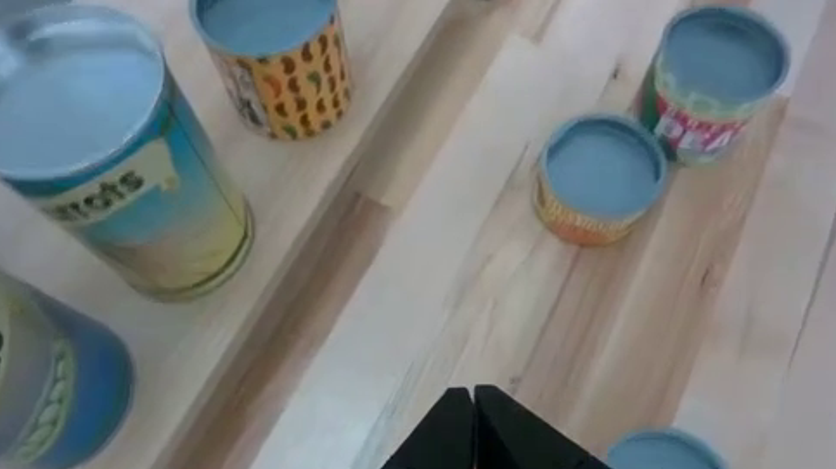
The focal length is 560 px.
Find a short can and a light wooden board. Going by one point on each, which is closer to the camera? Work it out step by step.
Short can: at (722, 56), depth ≈ 29.2 cm
Light wooden board: at (184, 340), depth ≈ 24.9 cm
Depths: 24.9 < 29.2
Answer: light wooden board
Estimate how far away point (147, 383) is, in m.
0.24
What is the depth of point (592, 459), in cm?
7.4
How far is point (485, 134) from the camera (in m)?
0.34
